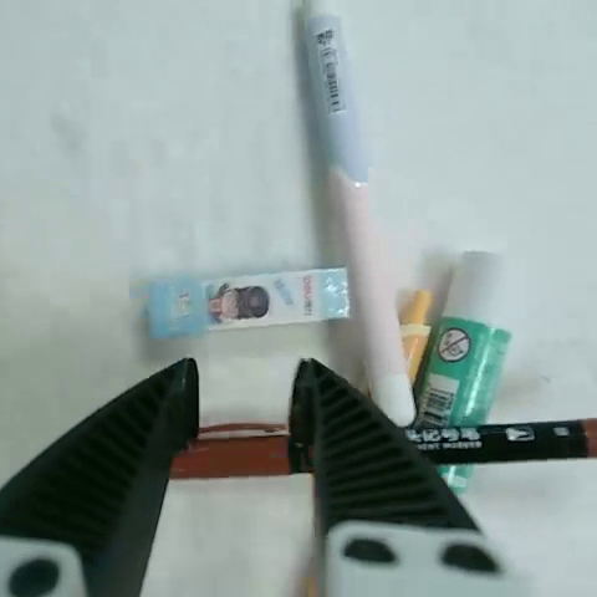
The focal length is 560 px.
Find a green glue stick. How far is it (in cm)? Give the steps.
Pixel: (470, 342)
Endpoints: (434, 336), (504, 355)
Span in pixels = sqrt((504 - 434)**2 + (355 - 336)**2) = 73 px
True span ~ 2.1 cm
Distance from the camera = focal length * true span / span in pixels = 560 * 2.1 / 73 = 16.1 cm
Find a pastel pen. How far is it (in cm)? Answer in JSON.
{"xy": [373, 310], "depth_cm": 16.9}
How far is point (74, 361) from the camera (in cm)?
18.5
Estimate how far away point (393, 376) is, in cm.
16.6
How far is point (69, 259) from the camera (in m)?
0.187
